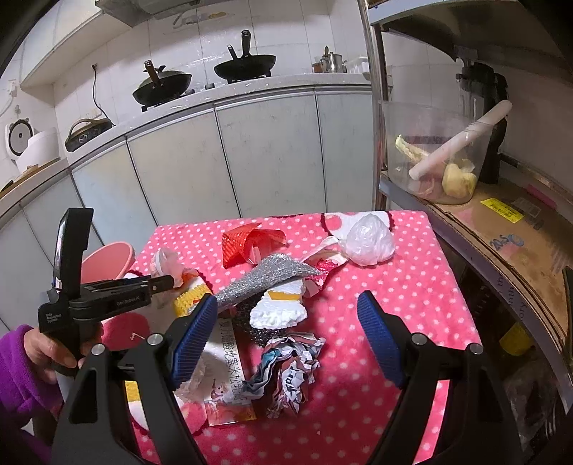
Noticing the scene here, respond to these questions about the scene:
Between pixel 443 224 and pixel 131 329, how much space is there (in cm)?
48.3

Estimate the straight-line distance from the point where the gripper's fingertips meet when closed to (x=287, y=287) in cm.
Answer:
4.0

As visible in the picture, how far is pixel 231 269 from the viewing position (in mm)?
300

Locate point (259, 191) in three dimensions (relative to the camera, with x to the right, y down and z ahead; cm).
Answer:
(-11.9, -18.8, 91.8)

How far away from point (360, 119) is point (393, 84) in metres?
0.252

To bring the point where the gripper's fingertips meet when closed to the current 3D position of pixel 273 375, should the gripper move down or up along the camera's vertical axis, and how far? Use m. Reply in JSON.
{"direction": "down", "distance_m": 0.077}

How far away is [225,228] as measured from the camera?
377 mm

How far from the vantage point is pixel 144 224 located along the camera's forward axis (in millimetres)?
871

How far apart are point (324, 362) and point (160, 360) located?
159 millimetres

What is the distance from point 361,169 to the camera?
3.146 feet

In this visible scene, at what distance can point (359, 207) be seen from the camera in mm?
1074

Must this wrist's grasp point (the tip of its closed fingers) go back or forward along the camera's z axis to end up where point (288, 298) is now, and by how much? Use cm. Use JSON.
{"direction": "forward", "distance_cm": 2.0}

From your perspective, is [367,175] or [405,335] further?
[367,175]

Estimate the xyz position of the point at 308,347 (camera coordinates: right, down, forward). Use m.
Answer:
(0.017, 0.089, 0.159)

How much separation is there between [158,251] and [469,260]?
1.432ft

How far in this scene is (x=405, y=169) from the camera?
39.2cm

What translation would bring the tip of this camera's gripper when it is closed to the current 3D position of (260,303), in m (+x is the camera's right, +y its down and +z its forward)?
(-0.020, 0.011, 0.018)

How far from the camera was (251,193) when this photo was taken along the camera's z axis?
3.010 feet

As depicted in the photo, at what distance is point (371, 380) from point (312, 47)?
1.587 meters

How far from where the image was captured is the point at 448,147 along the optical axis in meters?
0.293

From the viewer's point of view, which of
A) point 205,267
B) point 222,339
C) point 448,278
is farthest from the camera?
point 205,267

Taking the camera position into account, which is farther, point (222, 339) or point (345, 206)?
point (345, 206)

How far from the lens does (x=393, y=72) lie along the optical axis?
685mm

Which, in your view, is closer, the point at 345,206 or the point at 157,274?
the point at 157,274

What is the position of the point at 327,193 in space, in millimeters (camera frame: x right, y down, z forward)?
(185, -194, 993)

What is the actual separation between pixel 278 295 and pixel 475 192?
437mm

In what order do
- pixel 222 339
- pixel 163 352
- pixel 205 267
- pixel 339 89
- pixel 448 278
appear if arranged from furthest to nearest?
pixel 339 89, pixel 205 267, pixel 448 278, pixel 222 339, pixel 163 352
